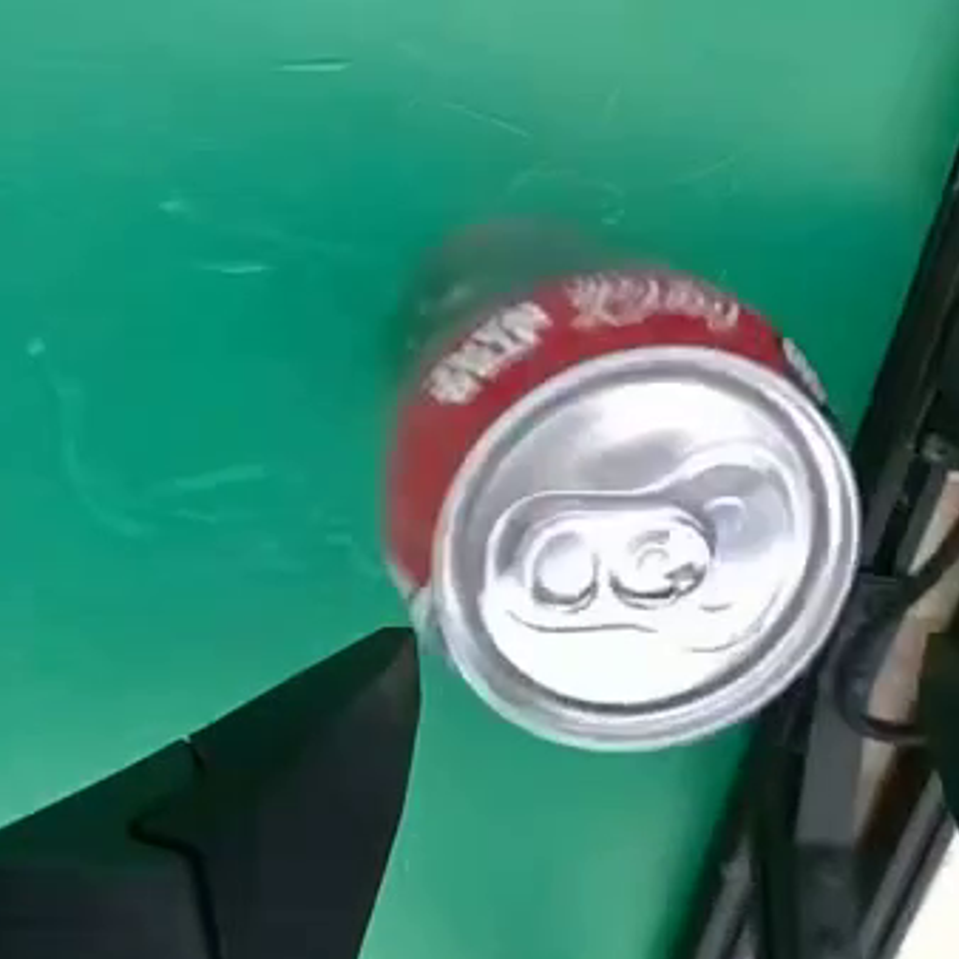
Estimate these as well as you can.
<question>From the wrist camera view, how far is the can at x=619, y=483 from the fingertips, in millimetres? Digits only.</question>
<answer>25</answer>
